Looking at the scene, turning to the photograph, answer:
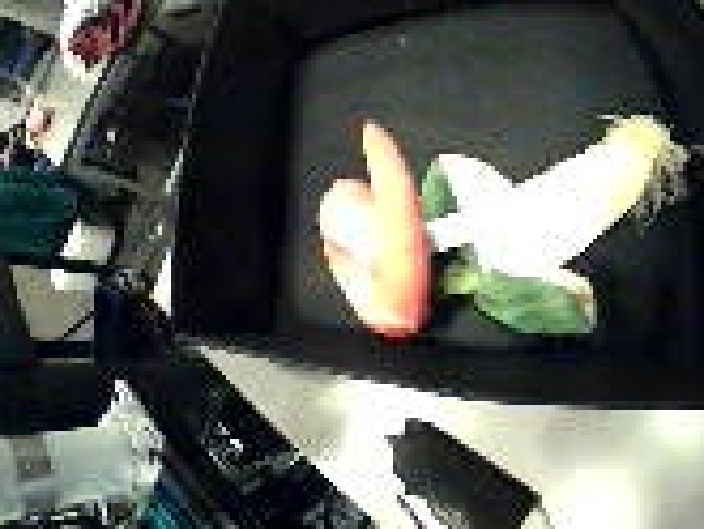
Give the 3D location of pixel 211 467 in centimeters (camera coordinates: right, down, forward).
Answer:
(-16.5, 24.1, 31.0)

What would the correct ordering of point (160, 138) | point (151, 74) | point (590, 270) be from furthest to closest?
1. point (151, 74)
2. point (160, 138)
3. point (590, 270)

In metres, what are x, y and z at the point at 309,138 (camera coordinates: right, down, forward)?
(-0.045, -0.144, 0.356)

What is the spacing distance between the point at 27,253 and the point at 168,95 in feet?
4.611

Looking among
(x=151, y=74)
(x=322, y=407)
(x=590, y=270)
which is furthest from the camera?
(x=151, y=74)

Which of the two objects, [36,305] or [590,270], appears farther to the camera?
[36,305]

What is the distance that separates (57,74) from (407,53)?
2409mm

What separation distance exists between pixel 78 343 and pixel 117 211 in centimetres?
104.6

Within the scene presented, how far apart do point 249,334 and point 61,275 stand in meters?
2.031

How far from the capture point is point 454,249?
0.246m

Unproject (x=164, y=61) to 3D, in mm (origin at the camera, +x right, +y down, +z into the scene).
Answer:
(-1275, -1552, 1920)

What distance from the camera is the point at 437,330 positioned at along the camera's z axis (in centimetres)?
26.2

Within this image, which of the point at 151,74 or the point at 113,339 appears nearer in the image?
the point at 113,339

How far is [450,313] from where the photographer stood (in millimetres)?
260

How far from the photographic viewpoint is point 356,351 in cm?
20.8

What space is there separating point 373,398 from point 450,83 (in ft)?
1.029

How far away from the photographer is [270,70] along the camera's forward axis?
33.9cm

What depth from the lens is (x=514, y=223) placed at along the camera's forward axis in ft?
0.691

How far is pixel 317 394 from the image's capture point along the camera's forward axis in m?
0.303

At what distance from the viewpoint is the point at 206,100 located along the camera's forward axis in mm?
261

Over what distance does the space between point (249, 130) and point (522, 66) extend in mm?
273

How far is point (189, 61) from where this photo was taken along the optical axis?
68.71 inches

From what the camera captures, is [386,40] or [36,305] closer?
[386,40]
